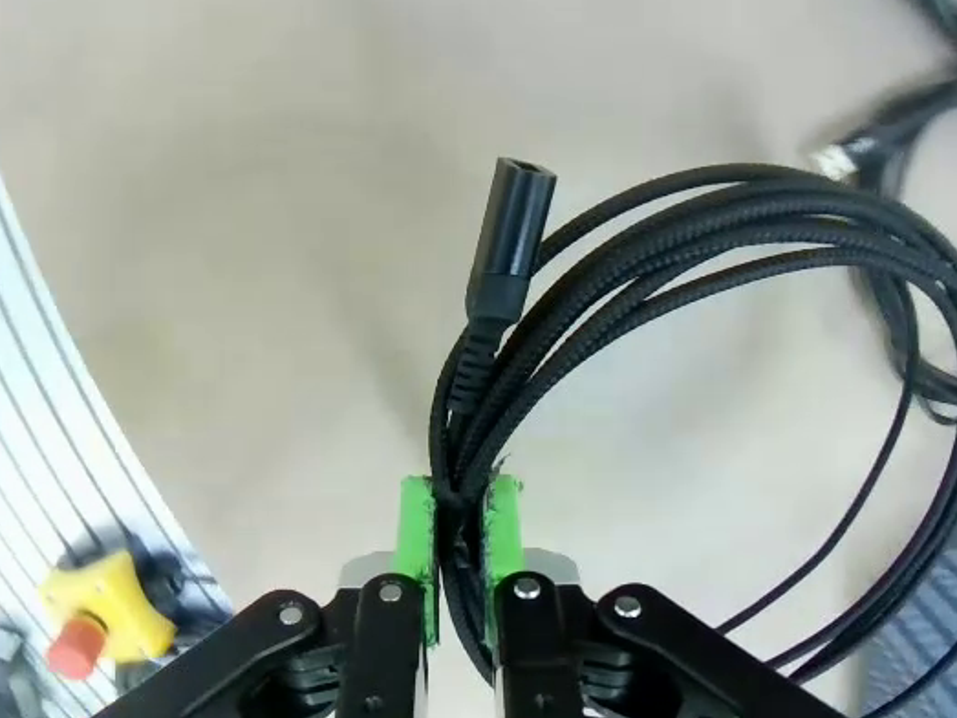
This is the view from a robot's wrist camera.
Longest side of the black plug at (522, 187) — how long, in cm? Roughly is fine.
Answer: Approximately 5 centimeters
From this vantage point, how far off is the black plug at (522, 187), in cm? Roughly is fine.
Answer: Approximately 12 centimeters
